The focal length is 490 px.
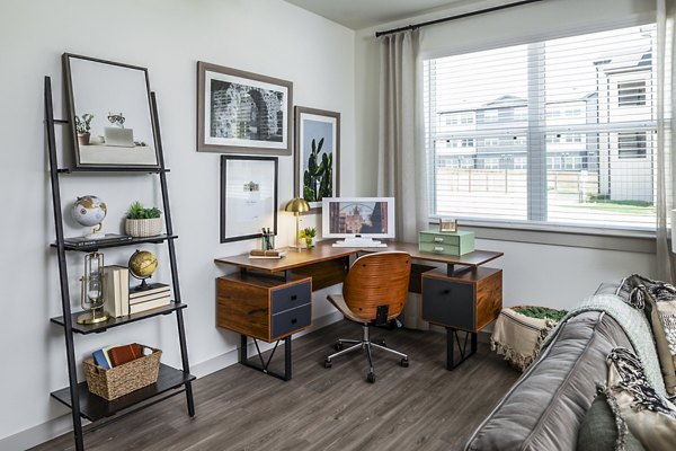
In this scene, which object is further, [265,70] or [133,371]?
[265,70]

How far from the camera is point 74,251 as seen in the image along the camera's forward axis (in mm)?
2547

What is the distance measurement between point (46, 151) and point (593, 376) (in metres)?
2.53

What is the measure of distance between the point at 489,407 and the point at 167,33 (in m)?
2.93

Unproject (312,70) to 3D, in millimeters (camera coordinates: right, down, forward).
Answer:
(-212, -1297, 4074)

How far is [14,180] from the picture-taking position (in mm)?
2332

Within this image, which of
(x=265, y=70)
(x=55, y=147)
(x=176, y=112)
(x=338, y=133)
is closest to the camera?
(x=55, y=147)

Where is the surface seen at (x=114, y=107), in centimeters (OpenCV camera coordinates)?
(-121, -63, 262)

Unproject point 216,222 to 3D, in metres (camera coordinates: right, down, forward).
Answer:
(-0.82, -0.02, 3.31)

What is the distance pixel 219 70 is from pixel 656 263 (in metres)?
3.14

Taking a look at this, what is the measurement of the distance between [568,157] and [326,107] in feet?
6.51

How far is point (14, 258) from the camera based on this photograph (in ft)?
7.69

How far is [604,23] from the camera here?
3318 millimetres

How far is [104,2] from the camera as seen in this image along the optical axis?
264cm

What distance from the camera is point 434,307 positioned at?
3.40 m

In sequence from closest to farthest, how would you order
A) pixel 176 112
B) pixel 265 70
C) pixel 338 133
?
pixel 176 112, pixel 265 70, pixel 338 133

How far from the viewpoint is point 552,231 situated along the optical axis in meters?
3.57

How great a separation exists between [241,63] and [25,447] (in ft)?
8.56

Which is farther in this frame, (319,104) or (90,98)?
(319,104)

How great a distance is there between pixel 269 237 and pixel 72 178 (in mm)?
1358

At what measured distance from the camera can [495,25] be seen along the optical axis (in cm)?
377

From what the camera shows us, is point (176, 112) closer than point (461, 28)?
Yes

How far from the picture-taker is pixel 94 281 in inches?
96.3
